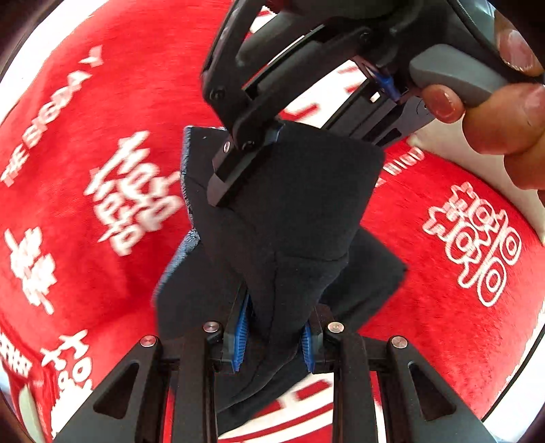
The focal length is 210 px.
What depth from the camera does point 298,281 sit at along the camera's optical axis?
85 millimetres

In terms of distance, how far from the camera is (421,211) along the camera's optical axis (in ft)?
0.85

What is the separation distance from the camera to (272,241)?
0.09 m

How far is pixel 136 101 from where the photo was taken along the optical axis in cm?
20.4

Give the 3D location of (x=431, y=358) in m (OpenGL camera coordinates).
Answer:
(0.170, -0.136, -0.148)

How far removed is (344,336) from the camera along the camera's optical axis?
71mm

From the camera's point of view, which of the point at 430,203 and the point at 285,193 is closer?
the point at 285,193

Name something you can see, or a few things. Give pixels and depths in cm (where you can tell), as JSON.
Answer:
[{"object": "dark navy pants", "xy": [293, 211], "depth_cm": 7.8}, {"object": "red blanket", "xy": [85, 143]}]

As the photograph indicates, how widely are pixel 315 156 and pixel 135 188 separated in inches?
10.75

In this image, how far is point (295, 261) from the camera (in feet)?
0.27

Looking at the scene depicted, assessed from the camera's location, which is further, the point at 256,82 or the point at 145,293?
the point at 145,293

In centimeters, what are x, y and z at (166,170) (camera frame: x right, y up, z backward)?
(-14.3, 8.3, -24.8)

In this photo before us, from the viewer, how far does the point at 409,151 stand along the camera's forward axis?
0.34 m

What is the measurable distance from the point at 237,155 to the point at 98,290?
1.275 feet

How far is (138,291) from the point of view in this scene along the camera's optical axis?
32.1 cm

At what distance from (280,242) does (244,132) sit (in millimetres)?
44

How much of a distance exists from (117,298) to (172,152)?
289 millimetres

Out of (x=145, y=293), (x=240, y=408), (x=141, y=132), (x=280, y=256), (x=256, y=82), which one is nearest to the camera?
(x=256, y=82)
